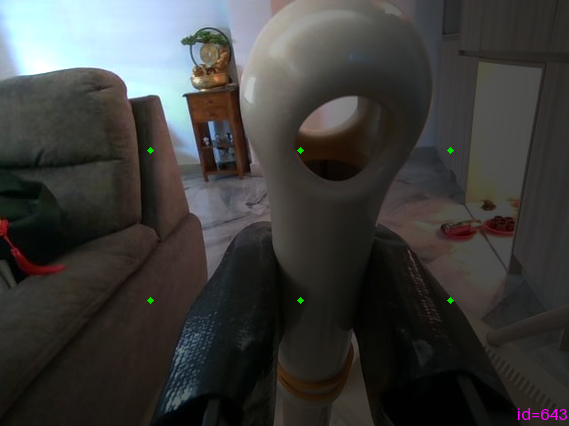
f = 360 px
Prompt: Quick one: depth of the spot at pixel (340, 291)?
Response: about 7.9 centimetres

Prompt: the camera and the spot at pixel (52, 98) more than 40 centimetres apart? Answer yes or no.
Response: yes

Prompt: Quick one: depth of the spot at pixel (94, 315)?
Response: about 79.1 centimetres

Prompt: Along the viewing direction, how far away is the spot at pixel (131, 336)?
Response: about 84.3 centimetres

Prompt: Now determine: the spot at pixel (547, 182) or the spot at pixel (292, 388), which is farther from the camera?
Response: the spot at pixel (547, 182)

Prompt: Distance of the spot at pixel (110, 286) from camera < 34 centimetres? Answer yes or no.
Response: no

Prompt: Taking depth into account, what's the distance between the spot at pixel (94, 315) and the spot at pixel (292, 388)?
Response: about 82.8 centimetres

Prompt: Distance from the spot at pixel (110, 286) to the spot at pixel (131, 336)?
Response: about 13.3 centimetres

